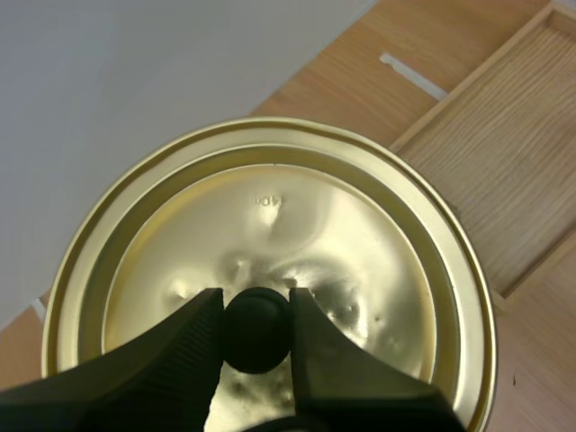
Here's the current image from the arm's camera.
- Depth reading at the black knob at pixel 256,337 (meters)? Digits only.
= 0.117
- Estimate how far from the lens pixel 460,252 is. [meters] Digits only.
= 0.129
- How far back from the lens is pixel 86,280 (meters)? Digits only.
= 0.142
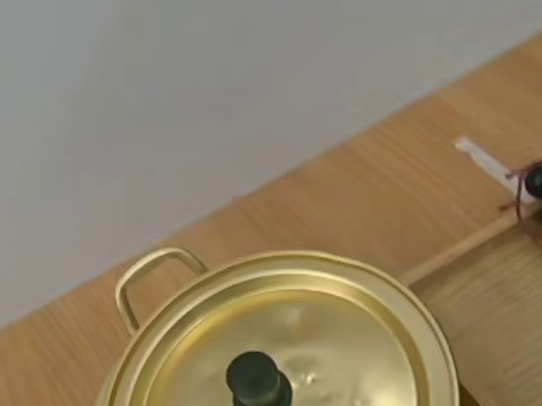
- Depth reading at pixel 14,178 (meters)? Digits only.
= 0.397
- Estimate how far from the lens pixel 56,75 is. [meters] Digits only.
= 0.373
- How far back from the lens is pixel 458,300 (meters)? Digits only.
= 0.390
